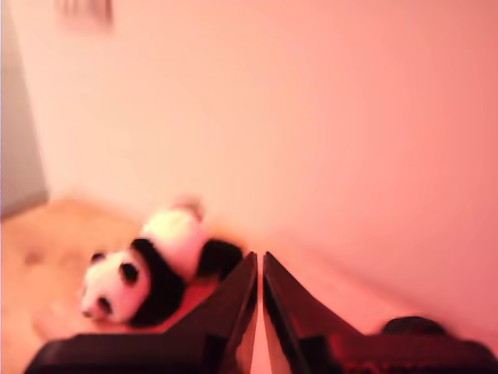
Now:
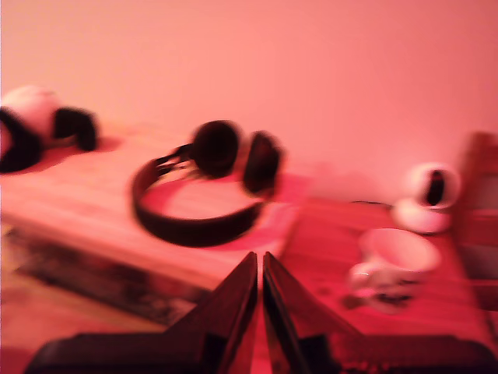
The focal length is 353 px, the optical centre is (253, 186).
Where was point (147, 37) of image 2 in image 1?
[307, 121]
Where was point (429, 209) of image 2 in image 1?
out of view
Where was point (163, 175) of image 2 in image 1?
hidden
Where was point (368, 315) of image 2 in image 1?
out of view
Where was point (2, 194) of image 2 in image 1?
hidden
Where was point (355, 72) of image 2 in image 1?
out of view
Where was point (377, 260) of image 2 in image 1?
out of view
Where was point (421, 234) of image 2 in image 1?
out of view
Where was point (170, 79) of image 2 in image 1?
[325, 170]
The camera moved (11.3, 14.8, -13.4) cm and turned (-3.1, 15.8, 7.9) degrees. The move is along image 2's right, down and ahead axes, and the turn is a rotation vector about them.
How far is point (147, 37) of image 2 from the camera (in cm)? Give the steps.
Match in image 1: (307, 121)
Lens distortion: small
Without the rotation = (307, 121) rotated by (3.1, -15.8, -7.9) degrees = (198, 101)
Shift in y = 101 - 37 = 64 px
Pixels from centre = 101 - 186 = -85 px
Depth = (focal length · move down - pixels from centre · move ahead) / shift = (353 · 14.8 - (-85) · (-13.4)) / 64 = (5224.4 - 1139) / 64 = 4085.4 / 64 = 63.8 cm
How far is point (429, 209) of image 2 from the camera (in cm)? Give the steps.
Match in image 1: out of view, so can't triangulate
Depth ≈ 62.8 cm
